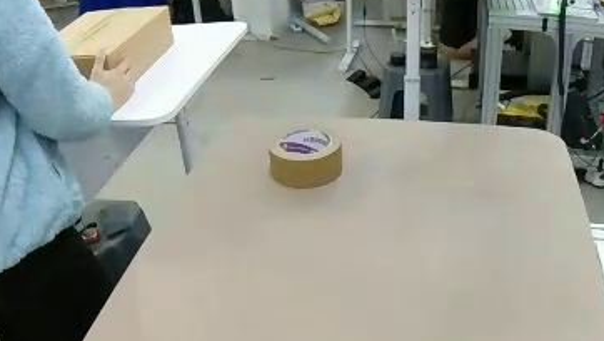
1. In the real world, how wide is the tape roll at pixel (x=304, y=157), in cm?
10.4cm.
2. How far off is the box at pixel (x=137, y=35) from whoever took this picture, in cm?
128.9cm.
